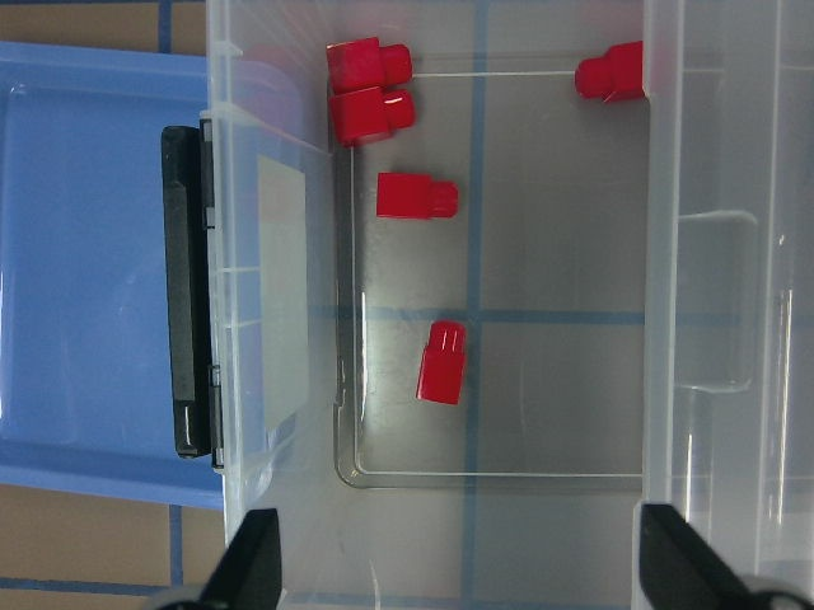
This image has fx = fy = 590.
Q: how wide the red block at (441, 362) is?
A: 2.9 cm
